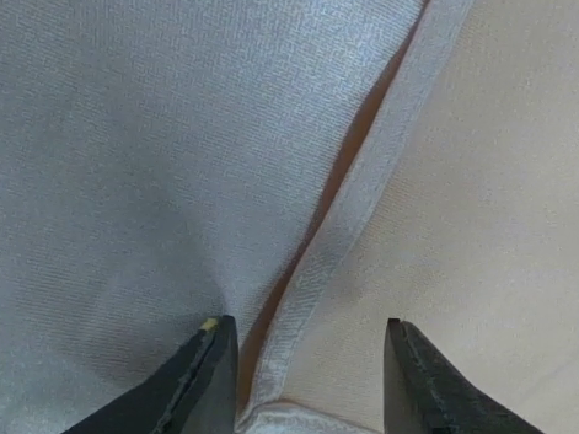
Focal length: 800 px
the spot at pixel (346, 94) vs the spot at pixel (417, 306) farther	The spot at pixel (417, 306)
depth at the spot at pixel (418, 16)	0.14 meters
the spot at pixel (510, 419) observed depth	0.09 meters
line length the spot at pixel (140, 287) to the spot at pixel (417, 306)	0.06 meters
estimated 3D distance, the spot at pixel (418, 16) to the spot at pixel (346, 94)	0.02 meters
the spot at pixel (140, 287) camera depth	0.14 meters
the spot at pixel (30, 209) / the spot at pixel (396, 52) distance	0.07 meters
